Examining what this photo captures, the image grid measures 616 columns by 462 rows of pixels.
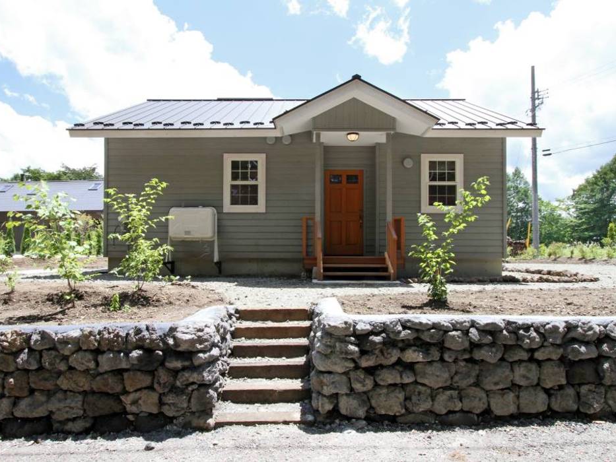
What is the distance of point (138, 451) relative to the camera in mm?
2881

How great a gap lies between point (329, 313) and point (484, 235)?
6.09 meters

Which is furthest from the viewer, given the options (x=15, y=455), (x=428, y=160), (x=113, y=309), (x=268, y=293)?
(x=428, y=160)

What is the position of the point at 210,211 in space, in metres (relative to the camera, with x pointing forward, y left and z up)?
(8.33, 1.88, 0.38)

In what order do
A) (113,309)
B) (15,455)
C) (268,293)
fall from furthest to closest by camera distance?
(268,293), (113,309), (15,455)

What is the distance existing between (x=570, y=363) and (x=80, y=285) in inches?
210

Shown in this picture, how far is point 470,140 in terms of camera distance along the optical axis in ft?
28.3

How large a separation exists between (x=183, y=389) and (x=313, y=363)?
1.02 m

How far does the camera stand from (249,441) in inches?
117

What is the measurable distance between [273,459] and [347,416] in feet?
2.33

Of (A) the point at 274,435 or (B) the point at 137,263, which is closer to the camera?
(A) the point at 274,435

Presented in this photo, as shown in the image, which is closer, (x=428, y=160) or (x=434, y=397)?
(x=434, y=397)

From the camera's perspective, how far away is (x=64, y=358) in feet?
10.5

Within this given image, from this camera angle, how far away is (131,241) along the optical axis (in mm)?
4644

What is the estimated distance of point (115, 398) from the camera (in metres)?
3.18

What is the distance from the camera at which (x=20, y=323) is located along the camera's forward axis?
143 inches

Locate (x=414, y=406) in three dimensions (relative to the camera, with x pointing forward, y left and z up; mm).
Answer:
(3247, -803, -1324)

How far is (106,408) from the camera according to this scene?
10.4 ft

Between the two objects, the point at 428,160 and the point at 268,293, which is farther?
the point at 428,160

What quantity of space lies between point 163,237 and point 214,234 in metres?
1.16

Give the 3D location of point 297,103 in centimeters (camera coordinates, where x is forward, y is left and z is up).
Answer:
(1104, 27, 328)

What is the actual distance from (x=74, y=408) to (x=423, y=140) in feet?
24.4

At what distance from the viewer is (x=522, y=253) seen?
16378mm
